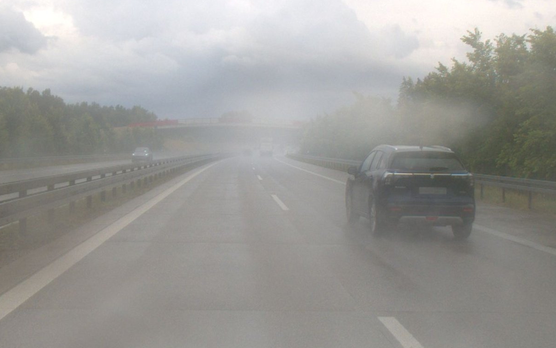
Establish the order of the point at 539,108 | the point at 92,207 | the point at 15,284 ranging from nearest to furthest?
the point at 15,284
the point at 92,207
the point at 539,108

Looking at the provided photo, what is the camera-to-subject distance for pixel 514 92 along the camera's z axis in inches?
1117

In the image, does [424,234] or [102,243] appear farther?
[102,243]

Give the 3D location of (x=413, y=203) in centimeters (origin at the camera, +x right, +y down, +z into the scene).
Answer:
(201, 42, 1119)

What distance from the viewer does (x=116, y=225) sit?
1458 cm

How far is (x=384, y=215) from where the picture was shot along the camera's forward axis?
11314mm

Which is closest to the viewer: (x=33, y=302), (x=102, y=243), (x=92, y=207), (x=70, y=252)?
(x=33, y=302)

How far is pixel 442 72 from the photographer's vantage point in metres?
39.8

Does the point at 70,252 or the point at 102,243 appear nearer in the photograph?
the point at 70,252

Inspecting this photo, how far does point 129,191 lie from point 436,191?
16.2m

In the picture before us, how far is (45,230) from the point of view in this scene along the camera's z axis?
13.3 meters

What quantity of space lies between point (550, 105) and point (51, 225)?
1888 cm

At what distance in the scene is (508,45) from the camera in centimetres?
3259

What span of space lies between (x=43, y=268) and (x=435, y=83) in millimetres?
33115

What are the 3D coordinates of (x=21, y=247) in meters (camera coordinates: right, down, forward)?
(-3.83, 1.05, 11.06)

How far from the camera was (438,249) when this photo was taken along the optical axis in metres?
11.2

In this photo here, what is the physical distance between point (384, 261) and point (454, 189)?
149 centimetres

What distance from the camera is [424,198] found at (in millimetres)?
11197

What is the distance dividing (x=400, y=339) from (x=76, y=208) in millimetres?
11653

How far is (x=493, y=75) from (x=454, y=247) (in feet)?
74.5

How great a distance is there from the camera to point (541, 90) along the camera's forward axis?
25325 mm

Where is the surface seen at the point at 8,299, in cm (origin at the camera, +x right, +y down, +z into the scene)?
(-266, 118, 731)

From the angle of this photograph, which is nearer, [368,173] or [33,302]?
[33,302]
